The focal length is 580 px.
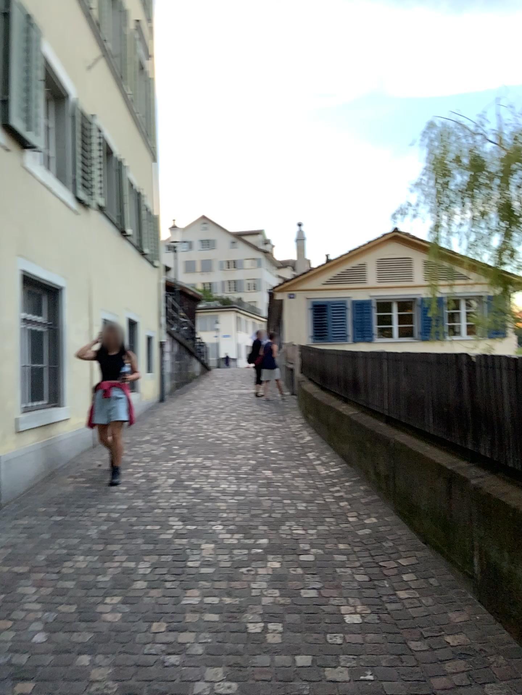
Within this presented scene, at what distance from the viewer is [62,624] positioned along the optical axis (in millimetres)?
2939

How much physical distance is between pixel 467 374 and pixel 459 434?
39cm

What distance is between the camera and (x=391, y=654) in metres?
2.68

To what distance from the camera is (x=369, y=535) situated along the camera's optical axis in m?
4.17

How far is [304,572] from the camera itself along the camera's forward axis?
11.7ft

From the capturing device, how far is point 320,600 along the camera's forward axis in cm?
321

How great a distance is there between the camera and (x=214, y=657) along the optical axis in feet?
8.72

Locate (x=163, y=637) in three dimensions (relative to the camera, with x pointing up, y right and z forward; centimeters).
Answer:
(-145, -47, 282)

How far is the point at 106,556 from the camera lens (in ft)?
12.6

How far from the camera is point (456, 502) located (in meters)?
3.33

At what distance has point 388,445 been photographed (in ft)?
15.6

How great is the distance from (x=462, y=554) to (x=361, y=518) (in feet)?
4.34

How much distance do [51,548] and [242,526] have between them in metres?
1.36

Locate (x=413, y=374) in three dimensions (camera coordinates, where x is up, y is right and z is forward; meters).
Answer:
(-0.26, 1.13, 4.30)

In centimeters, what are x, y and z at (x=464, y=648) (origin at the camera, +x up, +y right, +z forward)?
(-144, 95, 271)
